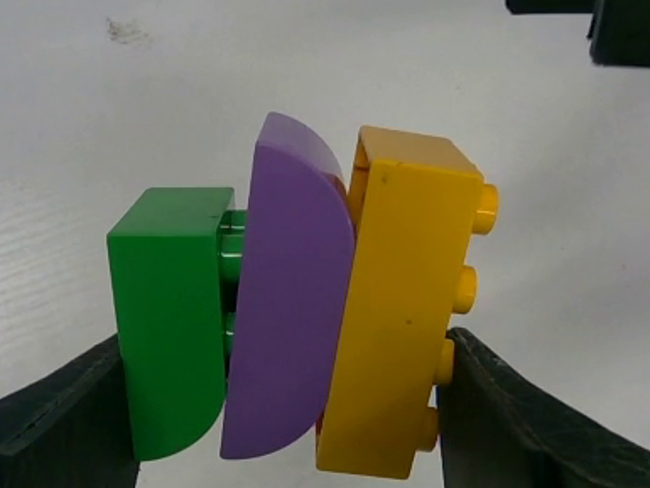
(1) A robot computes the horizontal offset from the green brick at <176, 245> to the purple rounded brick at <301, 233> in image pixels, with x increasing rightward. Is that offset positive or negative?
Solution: Positive
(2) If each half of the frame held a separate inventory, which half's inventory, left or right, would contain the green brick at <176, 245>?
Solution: Left
